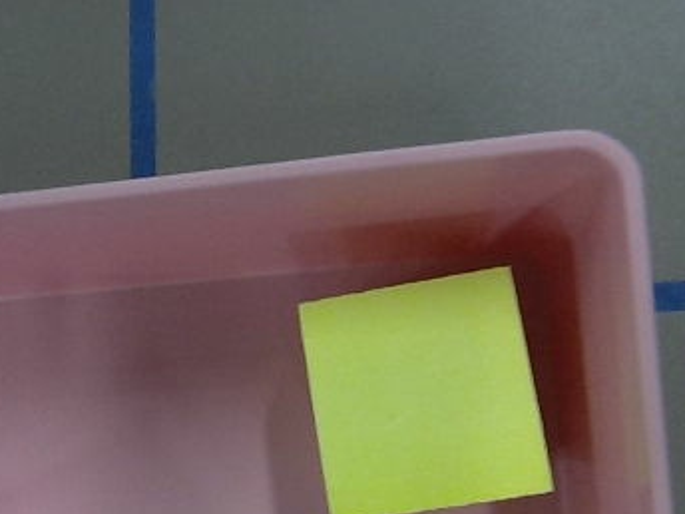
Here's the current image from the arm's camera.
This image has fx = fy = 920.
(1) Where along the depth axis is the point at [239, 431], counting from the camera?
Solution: 325 millimeters.
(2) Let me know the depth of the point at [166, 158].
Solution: 346 millimeters.
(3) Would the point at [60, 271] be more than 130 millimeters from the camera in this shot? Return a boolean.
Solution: True
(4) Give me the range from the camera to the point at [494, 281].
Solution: 268 millimeters.
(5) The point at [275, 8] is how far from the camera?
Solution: 351 millimeters.
